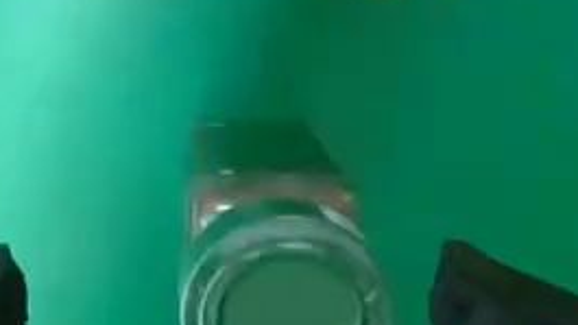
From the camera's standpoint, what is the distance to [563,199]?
10.66 inches

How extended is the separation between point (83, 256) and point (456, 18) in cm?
15.2

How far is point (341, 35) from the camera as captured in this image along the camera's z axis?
0.787ft

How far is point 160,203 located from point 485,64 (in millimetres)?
120

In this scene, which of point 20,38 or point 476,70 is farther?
point 476,70

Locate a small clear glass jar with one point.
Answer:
(282, 304)

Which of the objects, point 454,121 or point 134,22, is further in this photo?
point 454,121

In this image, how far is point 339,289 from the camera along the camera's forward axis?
0.146 m

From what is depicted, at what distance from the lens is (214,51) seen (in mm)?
235

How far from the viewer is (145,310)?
0.259 m

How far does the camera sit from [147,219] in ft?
0.815

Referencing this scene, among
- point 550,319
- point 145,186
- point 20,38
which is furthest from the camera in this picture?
point 145,186

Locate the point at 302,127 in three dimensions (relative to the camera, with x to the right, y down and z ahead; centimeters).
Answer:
(0.3, -1.2, 24.1)

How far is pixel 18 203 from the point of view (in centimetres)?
23.9

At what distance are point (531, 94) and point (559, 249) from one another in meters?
0.060

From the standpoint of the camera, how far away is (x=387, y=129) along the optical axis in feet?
0.828

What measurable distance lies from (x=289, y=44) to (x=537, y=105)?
88 mm

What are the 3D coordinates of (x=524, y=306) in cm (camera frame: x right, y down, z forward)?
(2.7, 1.7, 8.8)
